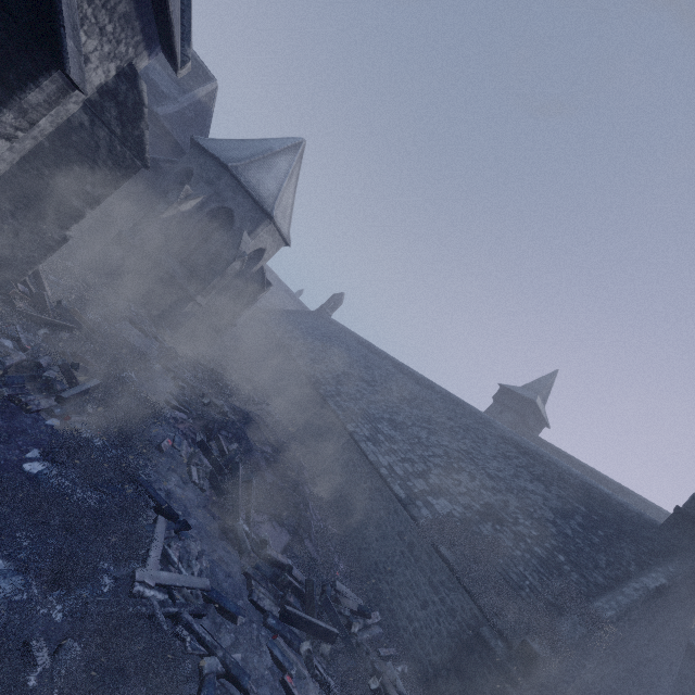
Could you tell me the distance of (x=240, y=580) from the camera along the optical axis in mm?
7242

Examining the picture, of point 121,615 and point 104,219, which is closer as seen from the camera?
point 121,615

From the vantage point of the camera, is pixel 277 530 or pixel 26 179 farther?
pixel 277 530

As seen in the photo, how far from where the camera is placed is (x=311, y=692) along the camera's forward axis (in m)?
6.32

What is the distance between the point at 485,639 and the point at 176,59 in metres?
15.2

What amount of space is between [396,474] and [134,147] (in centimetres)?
1384

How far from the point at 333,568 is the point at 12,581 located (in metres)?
8.27

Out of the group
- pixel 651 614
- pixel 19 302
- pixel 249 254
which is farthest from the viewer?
pixel 249 254

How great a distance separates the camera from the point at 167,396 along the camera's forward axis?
11.4 meters

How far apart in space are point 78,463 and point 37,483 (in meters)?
0.65

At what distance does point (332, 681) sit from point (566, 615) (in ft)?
20.4

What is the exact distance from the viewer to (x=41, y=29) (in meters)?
3.85

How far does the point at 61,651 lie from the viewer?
3869mm

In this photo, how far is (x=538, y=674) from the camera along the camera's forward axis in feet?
26.2

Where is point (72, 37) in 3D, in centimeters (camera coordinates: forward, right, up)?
(413, -327, 368)

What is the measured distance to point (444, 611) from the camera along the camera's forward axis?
32.4 feet

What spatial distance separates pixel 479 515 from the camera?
12609 millimetres

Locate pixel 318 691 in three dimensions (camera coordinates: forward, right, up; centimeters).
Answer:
(652, -54, -645)

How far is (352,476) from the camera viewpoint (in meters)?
15.6

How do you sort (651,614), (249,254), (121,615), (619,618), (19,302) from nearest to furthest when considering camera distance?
(121,615)
(19,302)
(619,618)
(651,614)
(249,254)

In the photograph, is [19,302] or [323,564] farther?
[323,564]

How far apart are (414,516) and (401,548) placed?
3.73 feet

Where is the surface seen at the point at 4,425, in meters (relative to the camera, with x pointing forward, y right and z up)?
(5.80, -5.72, -1.30)
